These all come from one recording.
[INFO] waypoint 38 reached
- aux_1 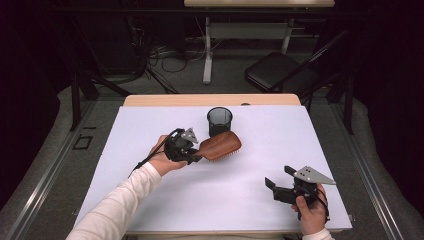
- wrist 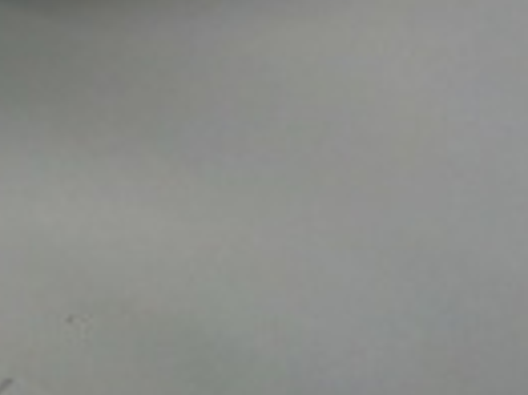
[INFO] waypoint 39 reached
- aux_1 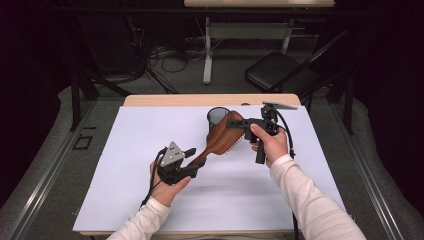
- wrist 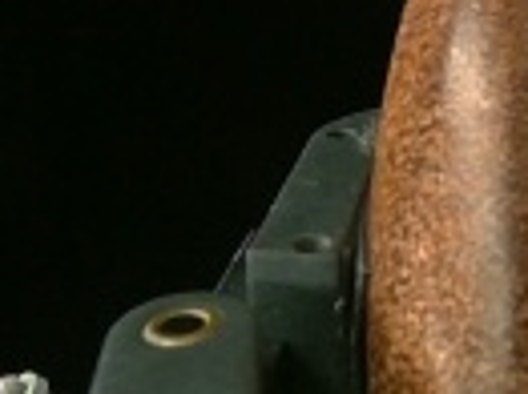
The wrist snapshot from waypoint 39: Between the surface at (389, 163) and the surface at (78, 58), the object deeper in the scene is the surface at (78, 58).
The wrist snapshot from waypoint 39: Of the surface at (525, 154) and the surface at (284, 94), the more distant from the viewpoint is the surface at (284, 94).
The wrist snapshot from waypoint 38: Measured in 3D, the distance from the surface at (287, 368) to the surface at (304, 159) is 5.4cm.
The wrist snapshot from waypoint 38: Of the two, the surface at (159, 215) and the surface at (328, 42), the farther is the surface at (328, 42).
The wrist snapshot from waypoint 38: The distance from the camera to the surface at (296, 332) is 18.0cm.
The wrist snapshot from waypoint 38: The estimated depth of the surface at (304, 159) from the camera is 20.9cm.
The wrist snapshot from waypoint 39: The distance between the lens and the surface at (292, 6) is 130.3cm.
